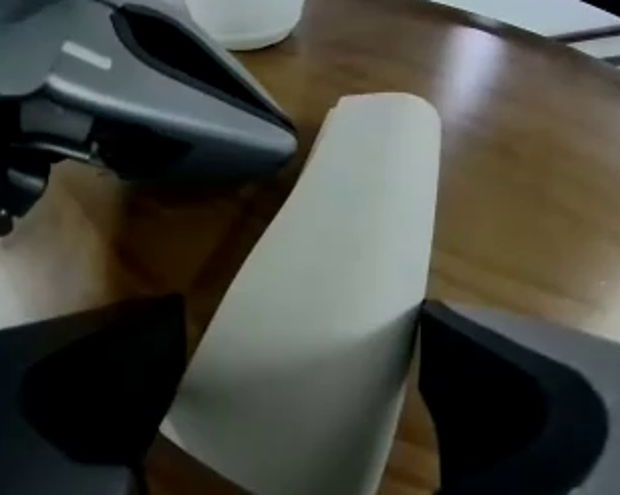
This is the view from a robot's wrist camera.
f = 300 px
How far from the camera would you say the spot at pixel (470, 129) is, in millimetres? Roughly 166 millimetres.
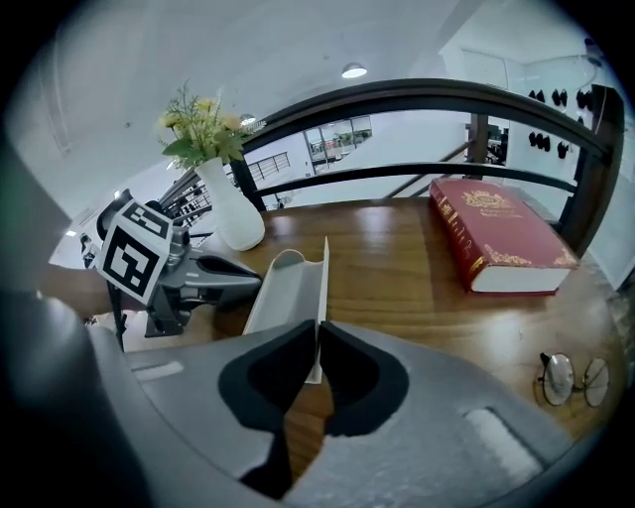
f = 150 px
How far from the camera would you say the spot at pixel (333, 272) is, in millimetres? Roughly 214 millimetres.
